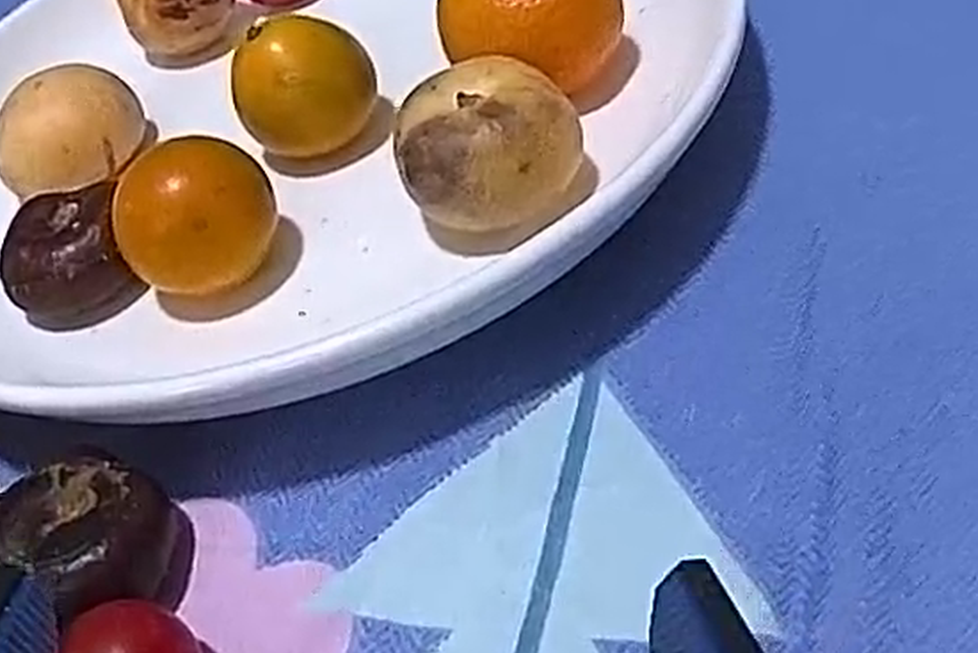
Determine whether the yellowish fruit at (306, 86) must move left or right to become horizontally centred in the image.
Right
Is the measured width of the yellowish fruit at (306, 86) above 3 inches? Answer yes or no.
No
